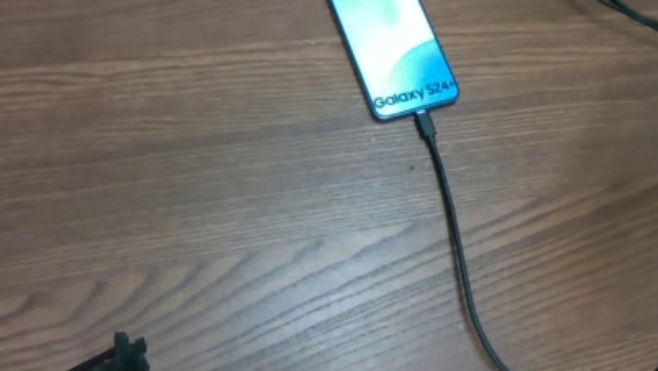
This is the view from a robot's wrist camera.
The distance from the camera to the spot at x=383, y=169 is 40.5 cm.
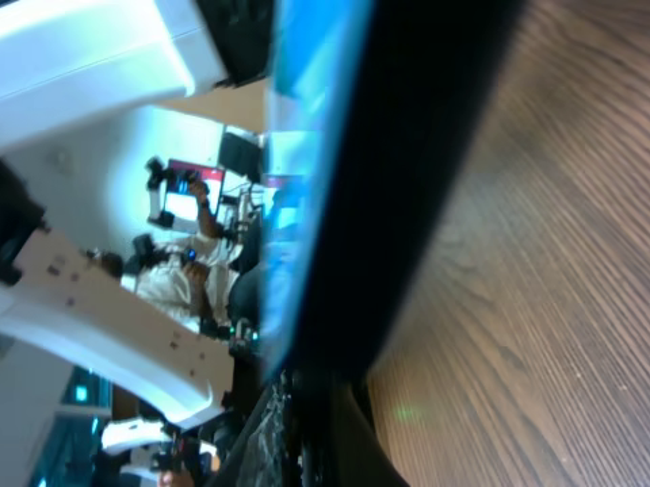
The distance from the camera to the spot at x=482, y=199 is 31.4 cm.
